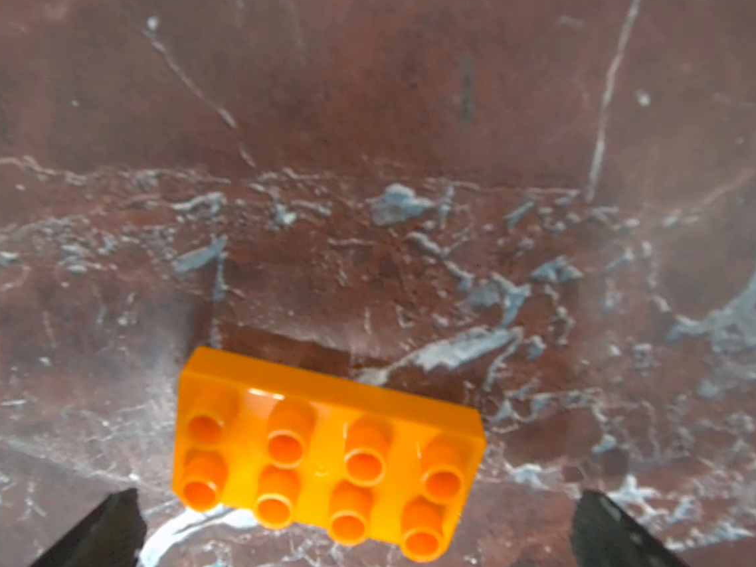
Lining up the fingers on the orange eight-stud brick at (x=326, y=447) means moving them 0.006 m left and 0.015 m up.
